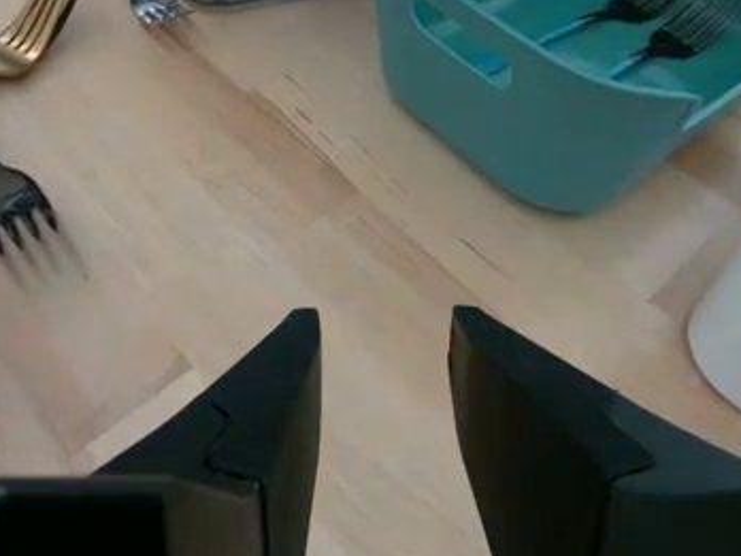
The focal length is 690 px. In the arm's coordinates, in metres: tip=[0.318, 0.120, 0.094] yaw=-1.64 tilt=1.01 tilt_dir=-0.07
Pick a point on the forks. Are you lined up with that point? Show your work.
Forks: pixel (656, 7)
Spot straight below the gripper: (360, 513)
Gap right in the image ≈ 0.152 m
Gap up in the image ≈ 0.237 m
Image right, in the arm's axes = (cos(yaw), sin(yaw)) = (cos(-1.64), sin(-1.64)) = (-0.069, -0.998)
Image up, in the arm's axes = (-sin(yaw), cos(yaw)) = (0.998, -0.069)
Move = gap right × image right + gap up × image up = 0.152 × (-0.069, -0.998) + 0.237 × (0.998, -0.069) = (0.226, -0.168) m
Goal = tip + move = (0.318, 0.120) + (0.226, -0.168) = (0.544, -0.048) m
Length of the move = √(0.226² + (-0.168)²) = 0.282 m
Lined up (within 0.02 m)? 0.282 ≥ 0.02, so no
